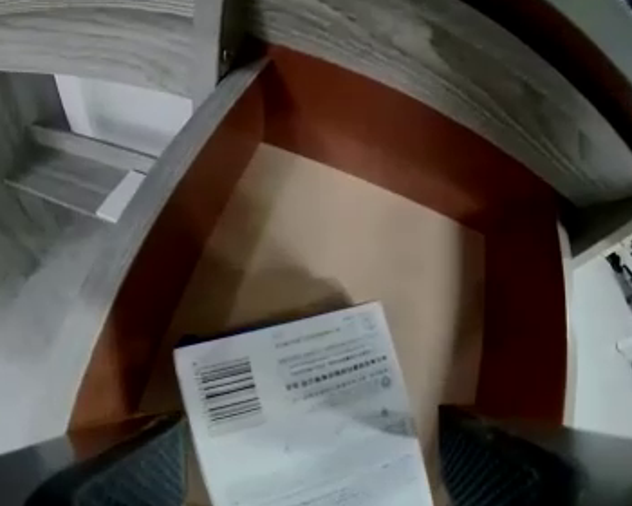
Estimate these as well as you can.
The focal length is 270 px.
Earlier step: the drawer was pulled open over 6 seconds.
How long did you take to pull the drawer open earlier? 6 seconds
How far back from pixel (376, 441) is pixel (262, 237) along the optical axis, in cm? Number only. 6.0
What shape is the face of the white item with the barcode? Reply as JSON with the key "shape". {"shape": "rectangular"}
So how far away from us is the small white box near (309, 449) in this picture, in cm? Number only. 8.1
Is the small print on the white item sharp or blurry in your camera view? Blurry
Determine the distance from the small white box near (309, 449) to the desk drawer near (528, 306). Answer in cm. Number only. 14.0
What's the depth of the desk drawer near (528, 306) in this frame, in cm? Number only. 13.2
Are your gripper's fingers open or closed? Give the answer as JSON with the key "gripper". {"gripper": "open"}
